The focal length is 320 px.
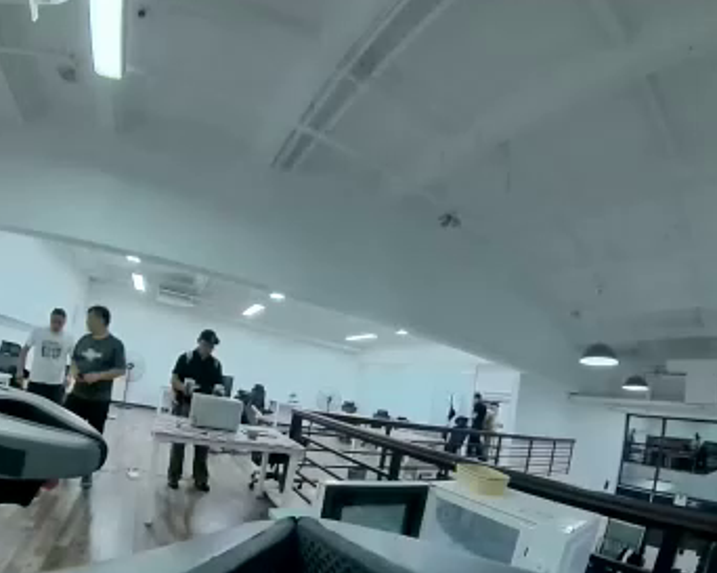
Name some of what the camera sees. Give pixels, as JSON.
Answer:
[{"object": "microwave", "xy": [516, 532]}]

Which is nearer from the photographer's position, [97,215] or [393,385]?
[97,215]

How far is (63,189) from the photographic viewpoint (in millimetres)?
2220

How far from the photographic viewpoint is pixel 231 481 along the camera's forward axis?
2939 mm

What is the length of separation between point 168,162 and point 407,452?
3.197 meters

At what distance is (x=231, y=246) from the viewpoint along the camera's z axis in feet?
9.685

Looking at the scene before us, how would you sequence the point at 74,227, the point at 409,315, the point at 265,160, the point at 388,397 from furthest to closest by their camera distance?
1. the point at 388,397
2. the point at 409,315
3. the point at 265,160
4. the point at 74,227

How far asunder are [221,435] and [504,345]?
13.314 ft

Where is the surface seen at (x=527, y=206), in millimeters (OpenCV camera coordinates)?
(1723, -861, 3234)

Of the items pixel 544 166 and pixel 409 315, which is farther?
pixel 409 315

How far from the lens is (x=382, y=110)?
2.623 metres

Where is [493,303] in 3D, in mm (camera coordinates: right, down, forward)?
(1903, 183, 4451)

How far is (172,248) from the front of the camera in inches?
105.49

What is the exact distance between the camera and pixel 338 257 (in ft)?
11.434

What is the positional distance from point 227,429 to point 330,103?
2.825 metres

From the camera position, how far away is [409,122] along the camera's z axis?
8.893 feet

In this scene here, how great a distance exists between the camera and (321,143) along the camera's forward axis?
3028 mm

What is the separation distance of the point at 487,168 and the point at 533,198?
22.39 inches
